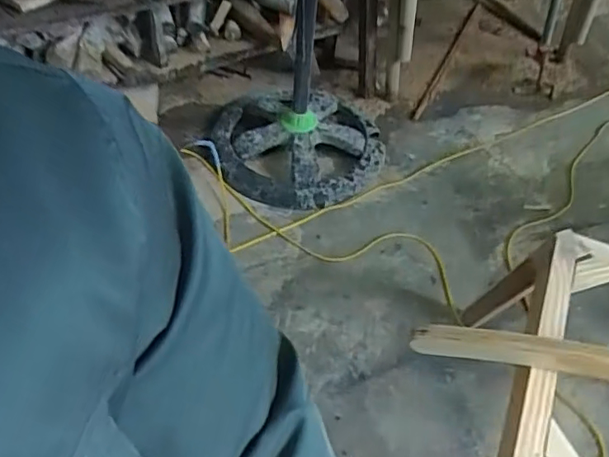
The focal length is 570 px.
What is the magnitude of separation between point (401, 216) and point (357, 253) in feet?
0.681

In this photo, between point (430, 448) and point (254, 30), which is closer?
point (430, 448)

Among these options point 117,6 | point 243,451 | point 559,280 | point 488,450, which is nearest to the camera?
point 243,451

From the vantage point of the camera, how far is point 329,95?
1.548 m

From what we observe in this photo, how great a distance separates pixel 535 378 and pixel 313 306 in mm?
566

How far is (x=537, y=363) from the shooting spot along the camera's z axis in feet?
2.436

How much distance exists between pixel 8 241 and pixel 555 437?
0.714 meters

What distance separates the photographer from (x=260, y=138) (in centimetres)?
145.1

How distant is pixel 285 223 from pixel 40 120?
4.000ft

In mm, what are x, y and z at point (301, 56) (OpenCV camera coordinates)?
(-6, -370, 1225)

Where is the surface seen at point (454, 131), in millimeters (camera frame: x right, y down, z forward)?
(441, -285, 1675)

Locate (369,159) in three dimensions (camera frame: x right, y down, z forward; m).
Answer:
(0.172, -0.183, 1.514)

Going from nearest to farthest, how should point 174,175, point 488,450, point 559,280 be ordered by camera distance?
point 174,175 < point 559,280 < point 488,450

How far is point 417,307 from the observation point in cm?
123.6

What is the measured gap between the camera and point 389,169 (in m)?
1.497

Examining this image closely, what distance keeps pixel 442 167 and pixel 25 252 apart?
4.929 feet

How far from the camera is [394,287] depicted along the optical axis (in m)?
1.252

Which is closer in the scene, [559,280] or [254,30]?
[559,280]

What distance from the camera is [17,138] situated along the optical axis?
0.580 ft

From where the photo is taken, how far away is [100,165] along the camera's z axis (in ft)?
0.626

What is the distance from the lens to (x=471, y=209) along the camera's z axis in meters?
1.512

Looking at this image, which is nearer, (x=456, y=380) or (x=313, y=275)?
(x=456, y=380)

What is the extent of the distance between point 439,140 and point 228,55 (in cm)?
66.1
